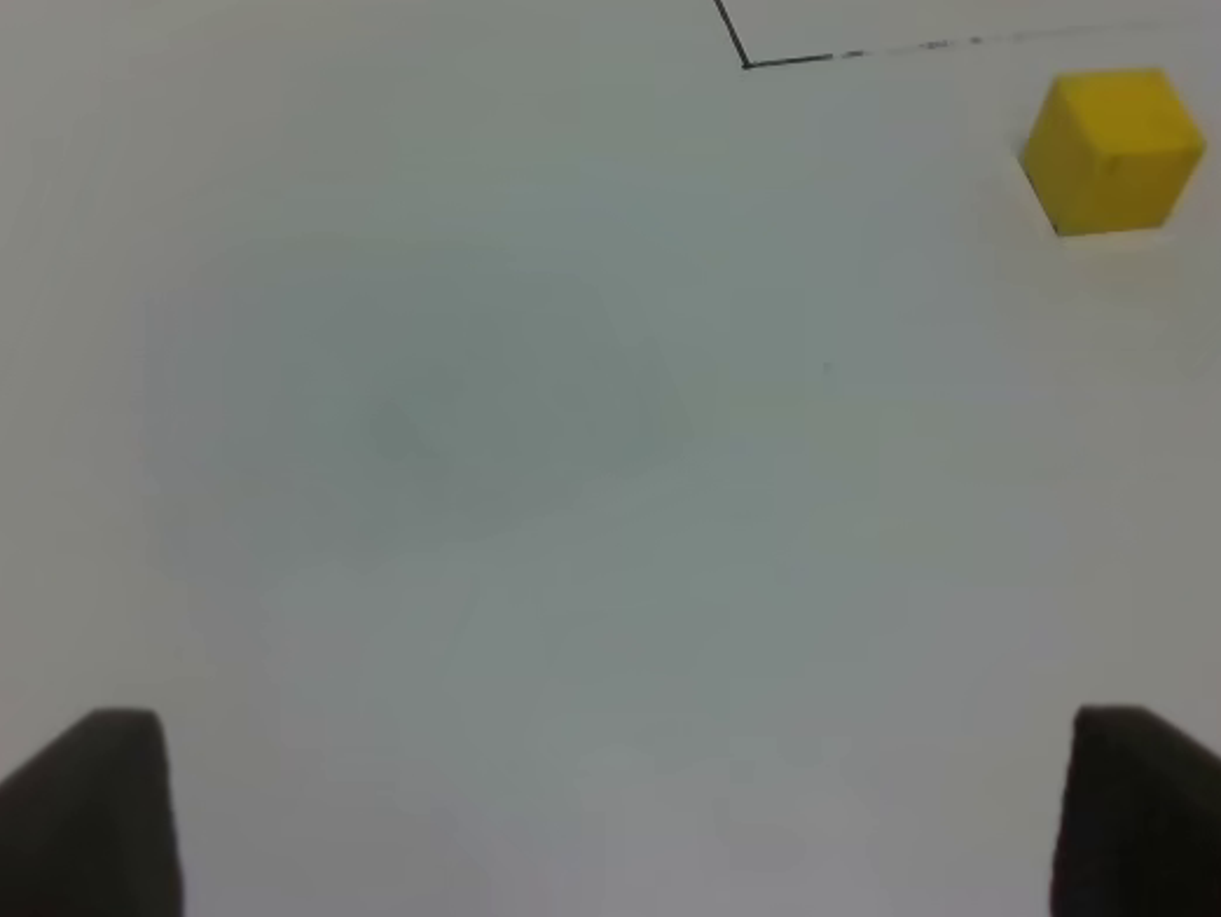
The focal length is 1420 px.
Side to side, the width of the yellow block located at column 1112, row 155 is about 6.0 centimetres.
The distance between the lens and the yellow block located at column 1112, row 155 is 45.9 centimetres.
